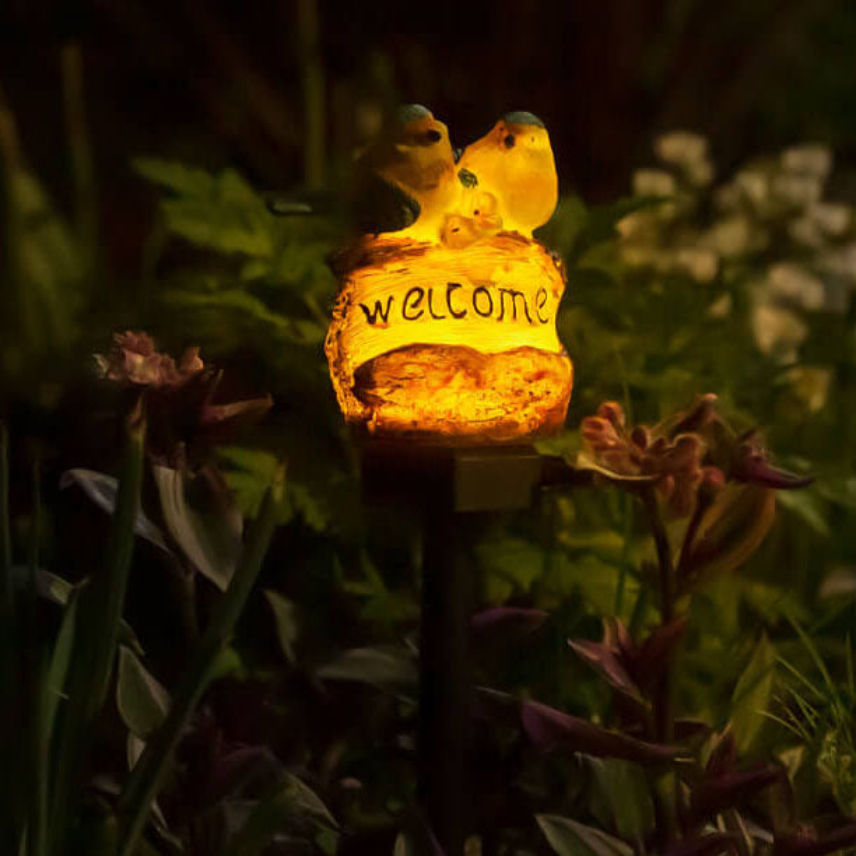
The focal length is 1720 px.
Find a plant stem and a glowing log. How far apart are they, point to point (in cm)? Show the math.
Plant stem: pixel (665, 683), depth ≈ 75.8 cm
Glowing log: pixel (452, 340), depth ≈ 72.7 cm
Gap across the image ≈ 17.7 cm
Depth gap = 75.8 - 72.7 = 3.1 cm
Distance = √(gap across the image² + depth gap²) = √(17.7² + 3.1²) = 18.0 cm
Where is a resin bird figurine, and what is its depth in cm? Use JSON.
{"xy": [407, 176], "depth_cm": 71.9}
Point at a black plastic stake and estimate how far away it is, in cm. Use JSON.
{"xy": [446, 596], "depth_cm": 74.4}
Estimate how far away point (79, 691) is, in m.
0.67
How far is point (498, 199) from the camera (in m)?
0.74
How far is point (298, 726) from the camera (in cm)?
84.6
